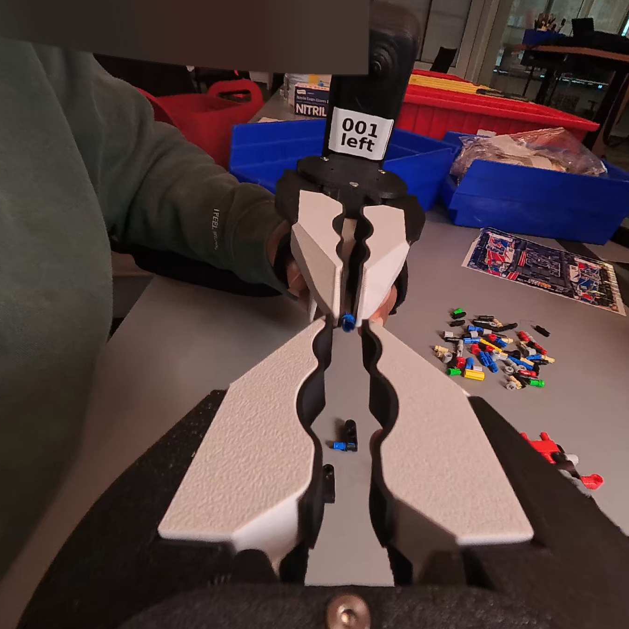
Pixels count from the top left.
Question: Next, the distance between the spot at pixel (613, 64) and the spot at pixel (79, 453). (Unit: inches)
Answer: around 144.3 inches

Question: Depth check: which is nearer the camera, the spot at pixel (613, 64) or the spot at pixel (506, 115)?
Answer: the spot at pixel (506, 115)

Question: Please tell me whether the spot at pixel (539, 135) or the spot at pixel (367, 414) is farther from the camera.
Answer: the spot at pixel (539, 135)

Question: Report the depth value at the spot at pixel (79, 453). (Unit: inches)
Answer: around 9.2 inches

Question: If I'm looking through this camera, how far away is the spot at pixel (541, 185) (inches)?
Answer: around 21.7 inches

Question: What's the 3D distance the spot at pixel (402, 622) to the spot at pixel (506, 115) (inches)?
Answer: around 35.3 inches

